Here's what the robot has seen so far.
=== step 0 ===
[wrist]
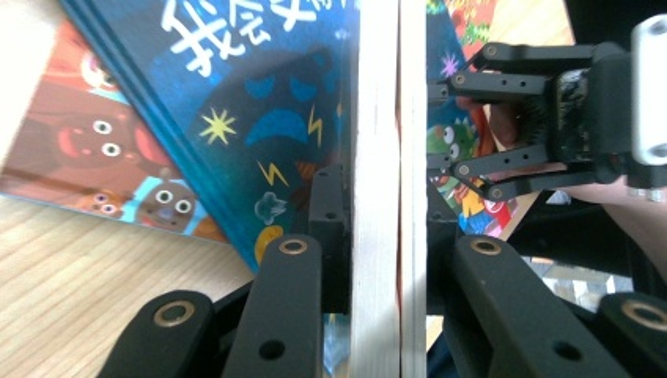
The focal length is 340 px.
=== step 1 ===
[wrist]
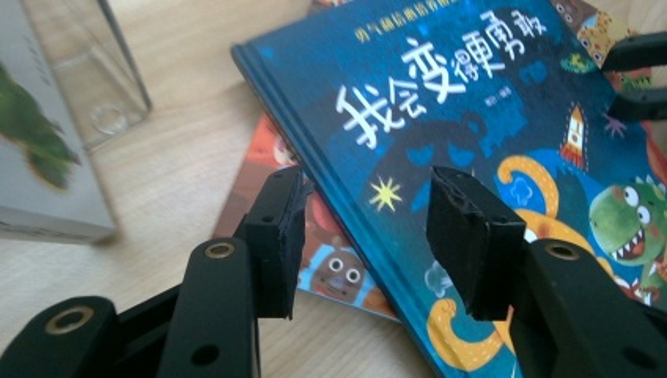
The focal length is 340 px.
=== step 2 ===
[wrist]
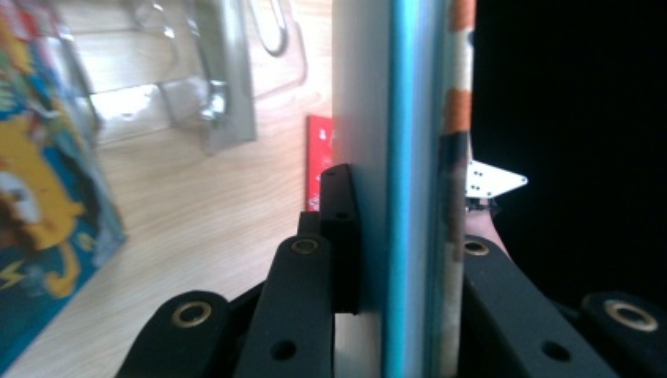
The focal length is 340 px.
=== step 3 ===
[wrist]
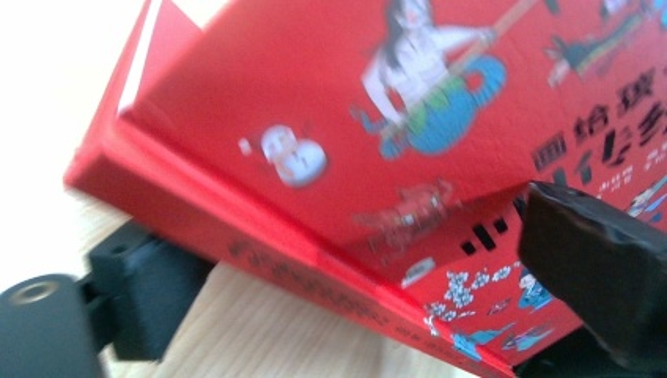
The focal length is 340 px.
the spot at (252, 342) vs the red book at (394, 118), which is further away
the spot at (252, 342)
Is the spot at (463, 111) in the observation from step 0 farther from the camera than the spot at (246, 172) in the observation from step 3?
yes
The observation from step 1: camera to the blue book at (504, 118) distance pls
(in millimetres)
approx. 198 millimetres
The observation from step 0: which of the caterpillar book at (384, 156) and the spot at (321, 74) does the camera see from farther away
the spot at (321, 74)
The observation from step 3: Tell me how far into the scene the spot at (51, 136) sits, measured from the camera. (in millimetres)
approx. 183 millimetres
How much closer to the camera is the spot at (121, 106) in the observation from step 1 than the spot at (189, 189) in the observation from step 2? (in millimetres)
204 millimetres
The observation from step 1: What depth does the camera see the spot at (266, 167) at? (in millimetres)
approx. 162 millimetres
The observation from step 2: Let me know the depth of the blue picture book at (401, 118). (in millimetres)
approx. 56 millimetres
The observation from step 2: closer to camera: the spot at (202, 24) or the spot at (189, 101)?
the spot at (202, 24)
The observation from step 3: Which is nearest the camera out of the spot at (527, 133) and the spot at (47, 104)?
the spot at (527, 133)
